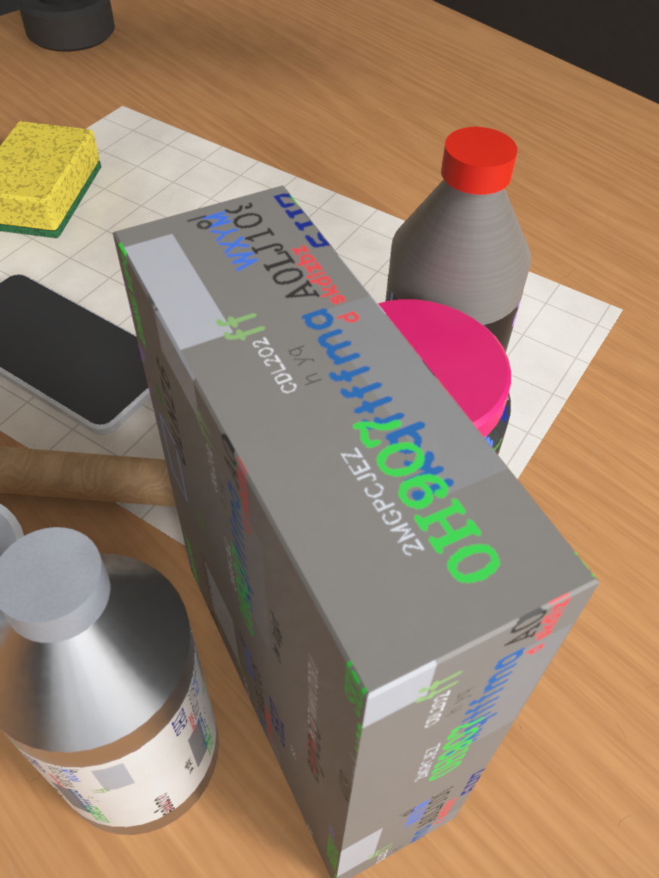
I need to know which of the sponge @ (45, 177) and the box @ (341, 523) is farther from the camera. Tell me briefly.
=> the sponge
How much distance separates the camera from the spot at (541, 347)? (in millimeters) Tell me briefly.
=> The camera is 507 mm from the spot at (541, 347).
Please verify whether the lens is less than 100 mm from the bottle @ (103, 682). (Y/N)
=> N.
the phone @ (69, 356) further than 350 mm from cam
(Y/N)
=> Y.
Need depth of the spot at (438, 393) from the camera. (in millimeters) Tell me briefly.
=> 200 mm, roughly.
